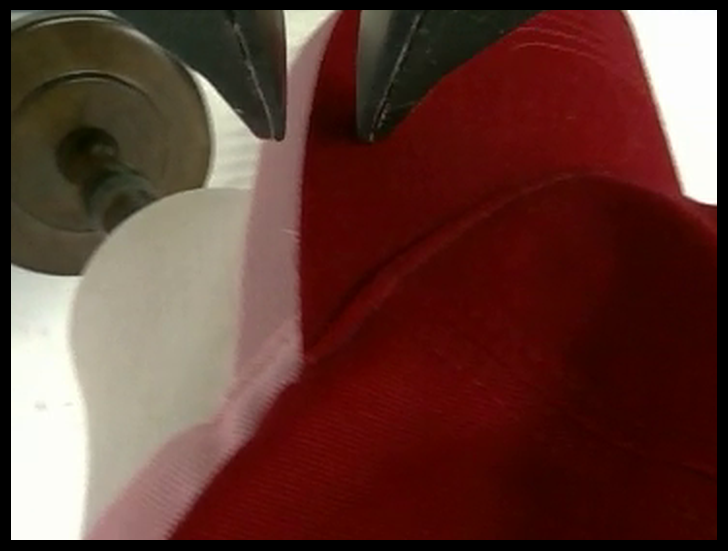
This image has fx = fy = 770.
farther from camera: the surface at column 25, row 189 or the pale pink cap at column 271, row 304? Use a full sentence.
As for the surface at column 25, row 189 and the pale pink cap at column 271, row 304, the farther away is the surface at column 25, row 189.

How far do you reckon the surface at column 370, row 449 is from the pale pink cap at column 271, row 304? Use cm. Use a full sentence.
The distance from the surface at column 370, row 449 to the pale pink cap at column 271, row 304 is 3.7 cm.

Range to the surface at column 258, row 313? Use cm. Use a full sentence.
The surface at column 258, row 313 has a depth from the camera of 14.5 cm.

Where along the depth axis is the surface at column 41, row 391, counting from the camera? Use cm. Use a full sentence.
Measured from the camera, the surface at column 41, row 391 is 48.9 cm away.

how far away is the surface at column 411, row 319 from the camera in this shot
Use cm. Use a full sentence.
In this image, the depth of the surface at column 411, row 319 is roughly 12.3 cm.

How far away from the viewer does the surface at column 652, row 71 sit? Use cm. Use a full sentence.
The z-distance from the camera to the surface at column 652, row 71 is 66.5 cm.

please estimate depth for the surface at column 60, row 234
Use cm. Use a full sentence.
Seen from the camera, the surface at column 60, row 234 lies at a depth of 42.6 cm.

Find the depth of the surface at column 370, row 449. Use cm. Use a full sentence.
Looking through the camera, the surface at column 370, row 449 is about 11.7 cm away.

